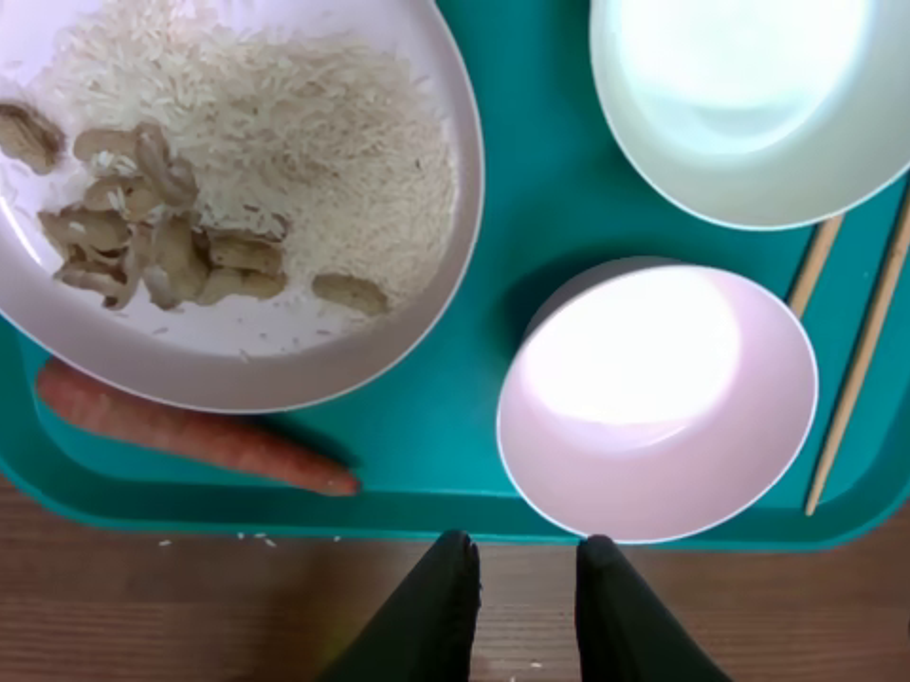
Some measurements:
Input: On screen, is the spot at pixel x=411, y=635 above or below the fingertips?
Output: Below
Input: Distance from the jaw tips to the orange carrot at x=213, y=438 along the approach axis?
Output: 5.1 in
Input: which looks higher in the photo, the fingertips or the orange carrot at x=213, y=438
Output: The orange carrot at x=213, y=438
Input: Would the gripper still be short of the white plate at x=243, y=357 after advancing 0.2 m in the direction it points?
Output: No
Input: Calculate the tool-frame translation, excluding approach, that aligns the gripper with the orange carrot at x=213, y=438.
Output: Left: 4.9 in, down: 2.7 in
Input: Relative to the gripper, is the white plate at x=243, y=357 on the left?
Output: Yes
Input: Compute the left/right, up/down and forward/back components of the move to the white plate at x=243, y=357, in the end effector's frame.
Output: Left: 4.5 in, down: 1.7 in, forward: 5.9 in
